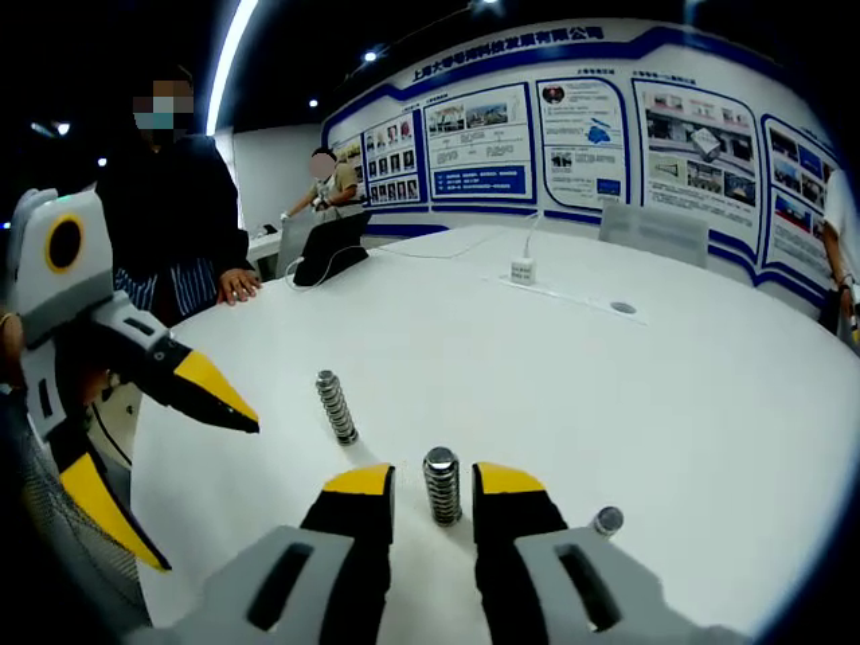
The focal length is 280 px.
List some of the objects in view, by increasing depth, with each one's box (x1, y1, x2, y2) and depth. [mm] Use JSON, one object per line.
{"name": "metal spring", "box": [423, 446, 462, 527], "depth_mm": 105}
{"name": "metal spring", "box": [316, 371, 359, 445], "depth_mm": 162}
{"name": "white power adapter", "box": [511, 257, 536, 285], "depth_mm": 427}
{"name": "black laptop", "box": [293, 214, 371, 286], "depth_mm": 603}
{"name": "grey chair", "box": [274, 210, 316, 280], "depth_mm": 1238}

